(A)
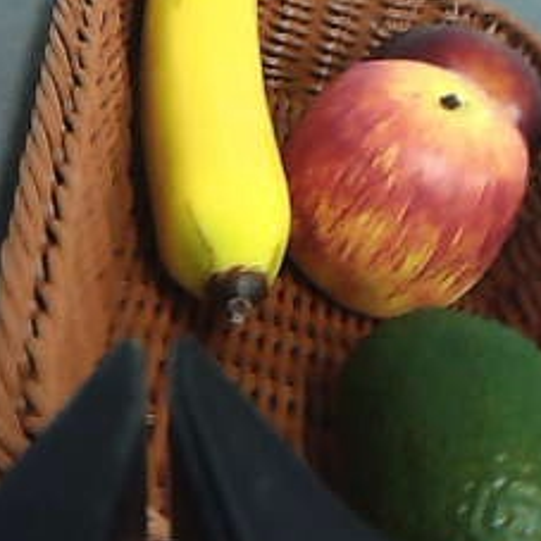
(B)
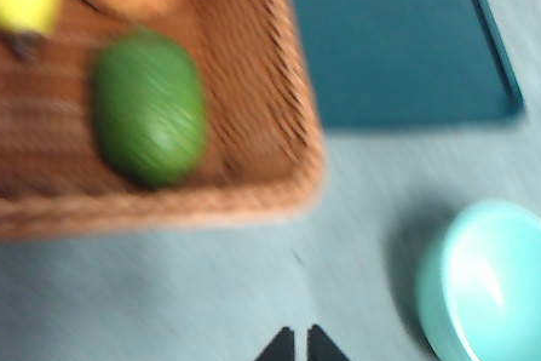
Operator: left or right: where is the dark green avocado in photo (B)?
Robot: Left.
